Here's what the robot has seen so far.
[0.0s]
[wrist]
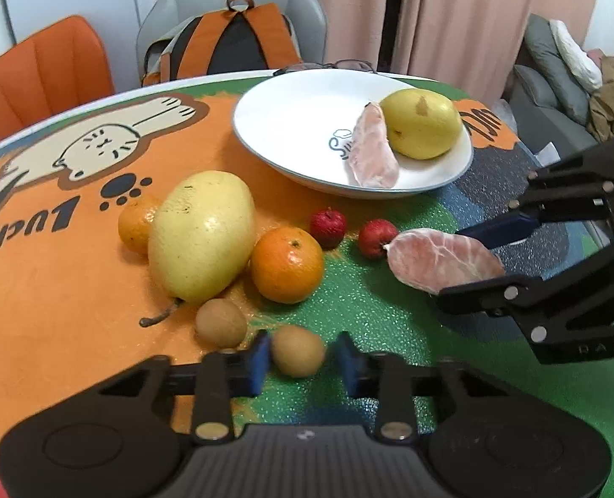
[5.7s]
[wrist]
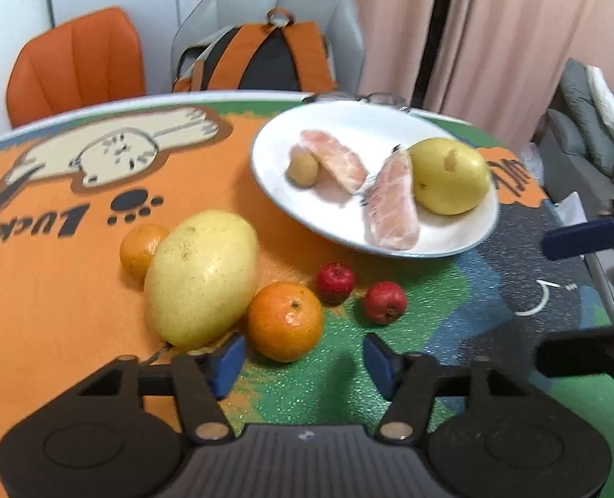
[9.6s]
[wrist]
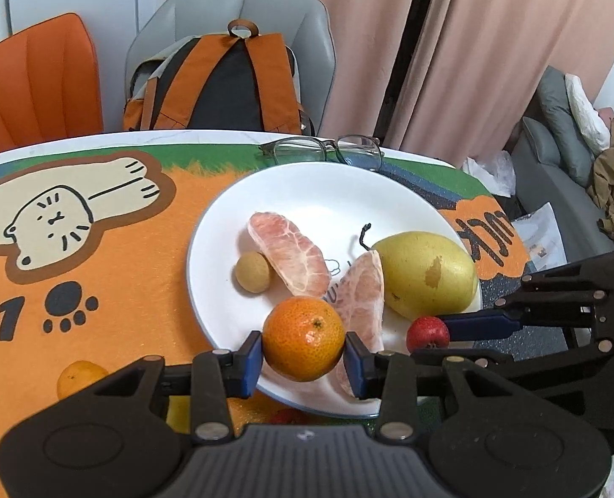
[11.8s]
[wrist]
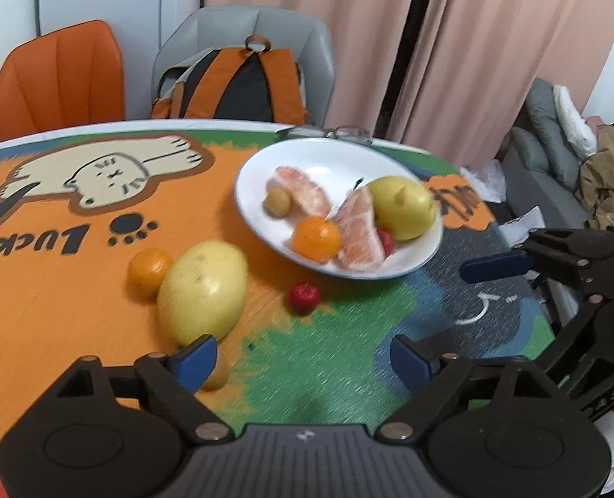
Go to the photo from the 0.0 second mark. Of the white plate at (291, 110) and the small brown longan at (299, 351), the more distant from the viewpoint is the white plate.
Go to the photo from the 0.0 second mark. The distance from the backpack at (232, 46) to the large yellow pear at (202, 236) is 23.2 inches.
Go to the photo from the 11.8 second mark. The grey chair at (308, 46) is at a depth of 25.9 inches.
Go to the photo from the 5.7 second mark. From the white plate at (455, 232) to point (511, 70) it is 65.0 inches.
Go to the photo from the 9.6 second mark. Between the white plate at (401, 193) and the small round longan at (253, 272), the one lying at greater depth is the white plate.
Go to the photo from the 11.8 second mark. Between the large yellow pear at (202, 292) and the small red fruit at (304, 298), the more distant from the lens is the small red fruit.
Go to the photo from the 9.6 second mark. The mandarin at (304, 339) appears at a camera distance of 5.3 inches.
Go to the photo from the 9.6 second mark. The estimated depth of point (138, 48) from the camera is 20.4 inches.
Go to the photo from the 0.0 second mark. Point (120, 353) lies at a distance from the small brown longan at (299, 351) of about 4.3 inches.
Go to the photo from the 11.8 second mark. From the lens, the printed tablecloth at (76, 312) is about 8.1 inches away.
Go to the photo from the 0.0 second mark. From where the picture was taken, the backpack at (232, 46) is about 21.5 inches away.
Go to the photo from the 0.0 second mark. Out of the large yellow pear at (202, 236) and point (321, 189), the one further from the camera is point (321, 189).
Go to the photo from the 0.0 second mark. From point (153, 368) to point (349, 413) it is 4.0 inches.
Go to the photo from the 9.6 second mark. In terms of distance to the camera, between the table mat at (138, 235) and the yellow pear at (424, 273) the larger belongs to the table mat.
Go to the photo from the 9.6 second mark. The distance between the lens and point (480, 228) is 12.4 inches.
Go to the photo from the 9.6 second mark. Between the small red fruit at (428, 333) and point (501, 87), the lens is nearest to the small red fruit at (428, 333).
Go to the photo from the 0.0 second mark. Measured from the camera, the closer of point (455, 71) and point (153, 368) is point (153, 368).
